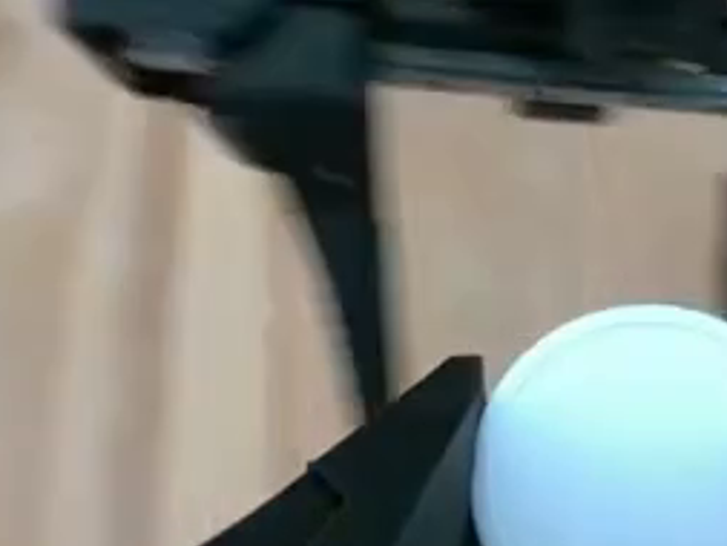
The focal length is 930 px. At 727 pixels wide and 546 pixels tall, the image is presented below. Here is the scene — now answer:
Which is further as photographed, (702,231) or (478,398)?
(702,231)

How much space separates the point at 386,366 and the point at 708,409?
0.269 ft

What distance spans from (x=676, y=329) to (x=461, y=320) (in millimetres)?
249

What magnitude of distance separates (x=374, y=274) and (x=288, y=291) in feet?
0.687

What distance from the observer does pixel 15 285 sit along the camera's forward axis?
16.15 inches

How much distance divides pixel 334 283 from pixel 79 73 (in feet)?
1.100

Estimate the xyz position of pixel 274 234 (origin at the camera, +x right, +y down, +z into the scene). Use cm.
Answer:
(-3.3, -1.5, 37.7)

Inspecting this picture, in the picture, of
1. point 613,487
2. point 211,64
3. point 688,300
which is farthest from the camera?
point 688,300

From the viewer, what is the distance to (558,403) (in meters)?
0.084

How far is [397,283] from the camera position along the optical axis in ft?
1.143

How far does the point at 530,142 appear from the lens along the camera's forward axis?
1.159 ft

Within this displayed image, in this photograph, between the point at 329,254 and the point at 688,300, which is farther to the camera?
the point at 688,300

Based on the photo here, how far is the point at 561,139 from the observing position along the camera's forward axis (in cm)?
34.8

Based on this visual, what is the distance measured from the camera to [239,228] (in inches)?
15.10

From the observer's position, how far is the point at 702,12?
144 mm

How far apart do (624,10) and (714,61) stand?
0.023 meters

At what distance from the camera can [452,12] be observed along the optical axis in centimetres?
15.2

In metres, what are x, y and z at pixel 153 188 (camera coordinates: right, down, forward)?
(-0.084, -0.036, 0.408)

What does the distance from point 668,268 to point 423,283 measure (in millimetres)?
89

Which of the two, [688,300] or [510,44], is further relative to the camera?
[688,300]

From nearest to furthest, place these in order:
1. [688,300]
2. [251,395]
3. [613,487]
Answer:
[613,487] → [688,300] → [251,395]

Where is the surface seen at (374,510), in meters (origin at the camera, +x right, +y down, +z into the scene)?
(0.001, 0.017, 0.069)

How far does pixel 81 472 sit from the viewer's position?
361 millimetres
